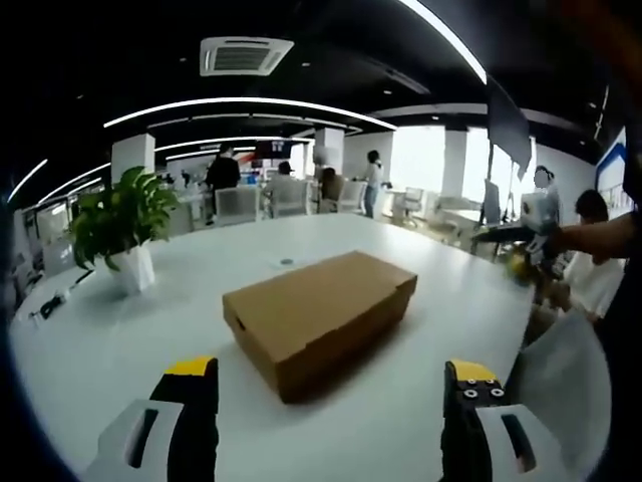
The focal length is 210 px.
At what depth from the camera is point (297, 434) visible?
0.606 ft

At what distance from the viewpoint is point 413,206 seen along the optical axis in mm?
4233

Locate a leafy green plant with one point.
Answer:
(118, 216)

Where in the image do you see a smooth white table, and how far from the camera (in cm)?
[421, 422], 19.5 cm

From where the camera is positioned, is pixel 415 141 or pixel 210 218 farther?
pixel 415 141

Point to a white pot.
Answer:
(132,269)

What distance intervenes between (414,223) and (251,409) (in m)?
4.67

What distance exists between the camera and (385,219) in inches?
174.88

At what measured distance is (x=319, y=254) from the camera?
687 millimetres

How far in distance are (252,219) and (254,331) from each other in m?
2.06

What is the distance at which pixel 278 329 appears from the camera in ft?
0.75

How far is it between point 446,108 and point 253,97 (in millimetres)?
3683

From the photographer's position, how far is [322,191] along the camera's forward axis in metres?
3.38

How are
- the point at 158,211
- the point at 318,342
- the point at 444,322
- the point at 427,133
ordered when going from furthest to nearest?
the point at 427,133, the point at 158,211, the point at 444,322, the point at 318,342

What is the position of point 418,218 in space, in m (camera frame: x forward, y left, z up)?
(4.438, -1.951, 1.007)

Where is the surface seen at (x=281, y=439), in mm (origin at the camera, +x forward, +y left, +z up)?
(176, 58, -202)

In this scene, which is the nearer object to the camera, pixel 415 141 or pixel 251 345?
pixel 251 345

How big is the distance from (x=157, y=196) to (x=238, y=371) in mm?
520

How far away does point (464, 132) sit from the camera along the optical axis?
127.93 inches

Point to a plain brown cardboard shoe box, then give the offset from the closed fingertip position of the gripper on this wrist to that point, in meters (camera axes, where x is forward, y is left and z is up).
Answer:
(319, 319), offset (0.127, 0.013, -0.018)

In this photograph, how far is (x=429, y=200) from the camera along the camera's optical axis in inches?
165.57
